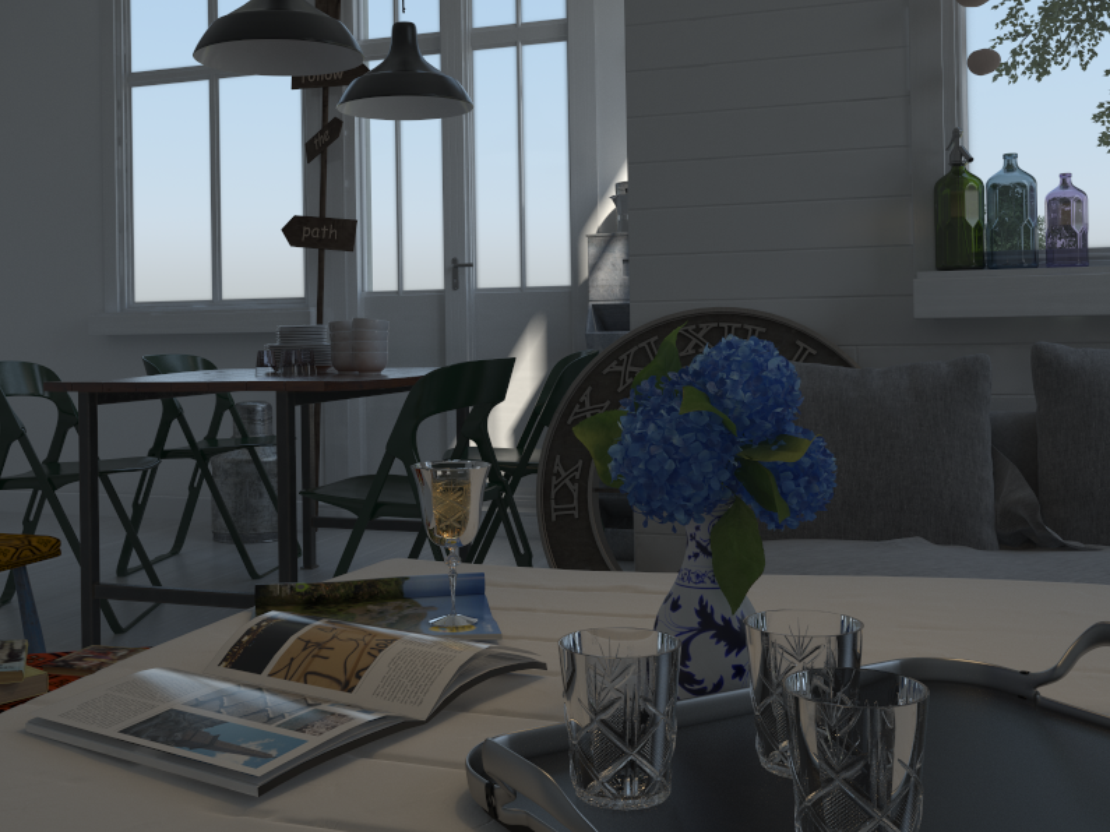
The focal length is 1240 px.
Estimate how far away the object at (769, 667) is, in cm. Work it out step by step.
Opposite edges: (789, 609), (789, 777)
True size ≈ 13.6 cm
Size in the image = 777 - 609 = 168 px
Depth = focal length × true size / size in the image = 1240 × 13.6 / 168 = 100.4 cm
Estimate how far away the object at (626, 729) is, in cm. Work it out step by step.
Opposite edges: (619, 627), (619, 809)
True size ≈ 13.9 cm
Size in the image = 809 - 627 = 182 px
Depth = focal length × true size / size in the image = 1240 × 13.9 / 182 = 94.7 cm
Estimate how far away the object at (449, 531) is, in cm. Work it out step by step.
Opposite edges: (451, 460), (451, 632)
True size ≈ 20.7 cm
Size in the image = 632 - 460 = 172 px
Depth = focal length × true size / size in the image = 1240 × 20.7 / 172 = 149.2 cm
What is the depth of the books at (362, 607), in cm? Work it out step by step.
Opposite edges: (255, 605), (489, 605)
True size ≈ 28.9 cm
Size in the image = 489 - 255 = 234 px
Depth = focal length × true size / size in the image = 1240 × 28.9 / 234 = 153.1 cm
